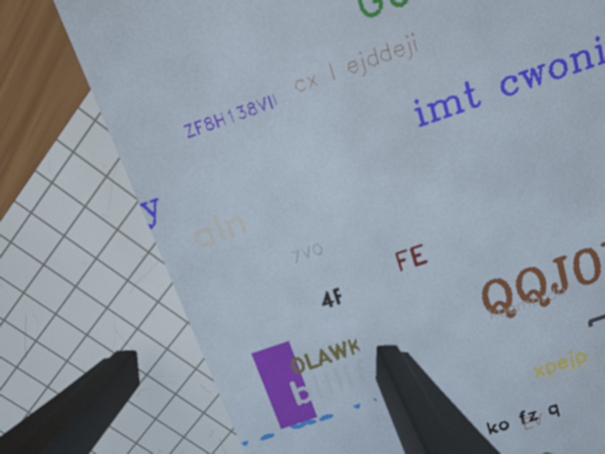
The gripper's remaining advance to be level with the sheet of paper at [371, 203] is 17 mm.
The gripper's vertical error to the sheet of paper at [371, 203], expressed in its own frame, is 44 mm up.
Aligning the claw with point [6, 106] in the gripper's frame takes 74 mm left and 73 mm up.
